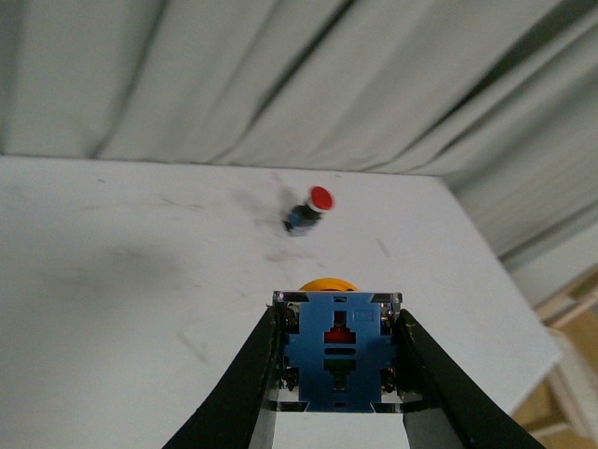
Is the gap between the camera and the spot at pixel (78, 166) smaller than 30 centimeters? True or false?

false

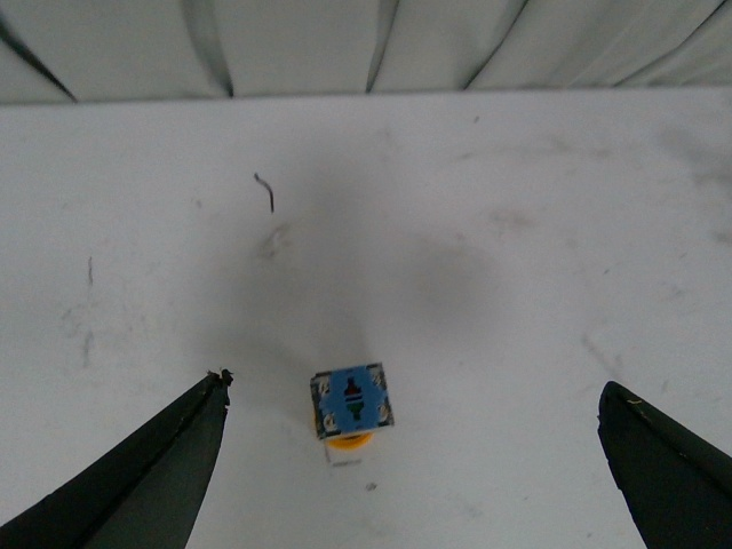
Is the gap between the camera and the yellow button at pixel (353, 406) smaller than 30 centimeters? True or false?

true

